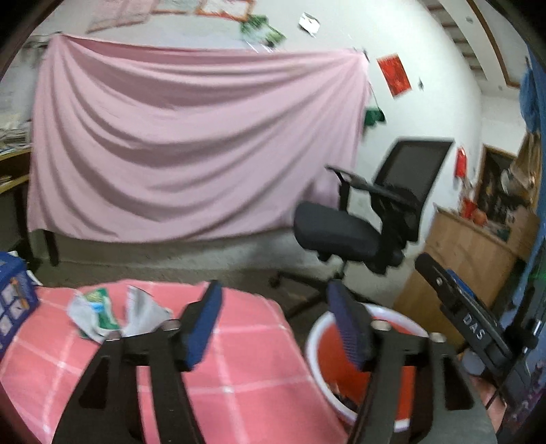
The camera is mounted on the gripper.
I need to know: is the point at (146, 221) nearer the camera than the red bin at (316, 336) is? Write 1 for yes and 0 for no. 0
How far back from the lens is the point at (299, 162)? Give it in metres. Its depth is about 1.039 metres.
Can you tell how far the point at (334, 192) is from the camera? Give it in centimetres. Estimated at 115.4 centimetres.
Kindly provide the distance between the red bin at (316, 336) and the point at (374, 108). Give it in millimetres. I'd say 1233 millimetres.
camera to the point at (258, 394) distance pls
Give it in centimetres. 17.8 centimetres.
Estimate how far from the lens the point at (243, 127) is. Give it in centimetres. Maybe 86.4 centimetres.
